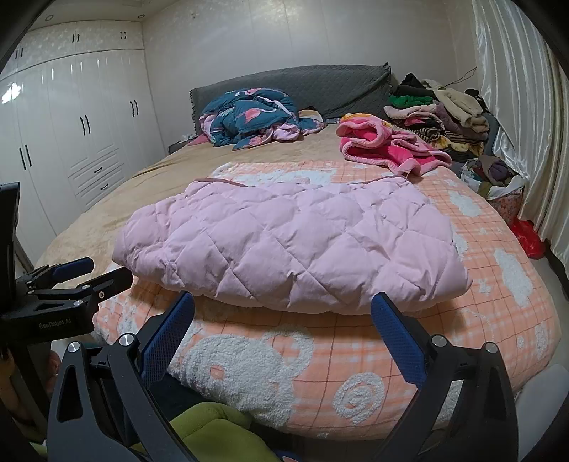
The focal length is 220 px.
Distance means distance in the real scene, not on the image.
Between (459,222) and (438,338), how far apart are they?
1.608 feet

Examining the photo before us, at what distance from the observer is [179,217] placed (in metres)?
0.37

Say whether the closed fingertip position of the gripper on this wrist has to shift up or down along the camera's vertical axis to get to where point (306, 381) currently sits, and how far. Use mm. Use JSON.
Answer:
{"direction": "down", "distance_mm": 143}

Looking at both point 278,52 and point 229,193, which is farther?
point 278,52

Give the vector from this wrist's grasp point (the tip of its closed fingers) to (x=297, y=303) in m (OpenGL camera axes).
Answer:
(0.014, -0.046, -0.117)

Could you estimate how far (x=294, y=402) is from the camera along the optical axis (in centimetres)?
20.5

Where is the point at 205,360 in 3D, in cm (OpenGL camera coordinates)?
(-11.2, -18.2, -25.6)

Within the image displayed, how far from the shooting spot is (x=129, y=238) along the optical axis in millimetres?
307

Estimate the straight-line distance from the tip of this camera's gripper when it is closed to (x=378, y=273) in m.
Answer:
0.15

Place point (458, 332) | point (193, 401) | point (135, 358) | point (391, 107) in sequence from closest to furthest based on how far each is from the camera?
point (135, 358), point (458, 332), point (193, 401), point (391, 107)

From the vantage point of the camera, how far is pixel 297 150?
1.04m

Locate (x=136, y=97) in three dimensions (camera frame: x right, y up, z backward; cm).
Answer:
(-188.2, 172.8, -190.2)

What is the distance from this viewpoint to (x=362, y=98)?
5.600 feet

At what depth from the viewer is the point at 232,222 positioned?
12.09 inches

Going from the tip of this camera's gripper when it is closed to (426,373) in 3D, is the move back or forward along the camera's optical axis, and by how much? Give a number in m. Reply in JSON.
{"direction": "back", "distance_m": 0.076}

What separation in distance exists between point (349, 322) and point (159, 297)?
1.061ft

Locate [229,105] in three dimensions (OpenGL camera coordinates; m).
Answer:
(-0.440, 1.032, -1.513)

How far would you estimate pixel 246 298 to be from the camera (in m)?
0.26

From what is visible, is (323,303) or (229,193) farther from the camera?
(229,193)

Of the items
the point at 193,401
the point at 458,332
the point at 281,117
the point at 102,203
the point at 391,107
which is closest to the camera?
the point at 458,332

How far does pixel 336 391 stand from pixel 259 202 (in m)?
0.30

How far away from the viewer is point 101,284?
11.3cm

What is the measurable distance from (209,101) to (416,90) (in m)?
2.06

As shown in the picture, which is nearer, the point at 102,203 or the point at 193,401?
the point at 193,401

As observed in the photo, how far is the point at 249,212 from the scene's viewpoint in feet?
1.07

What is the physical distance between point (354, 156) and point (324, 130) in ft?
2.55

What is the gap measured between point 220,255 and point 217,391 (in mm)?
199
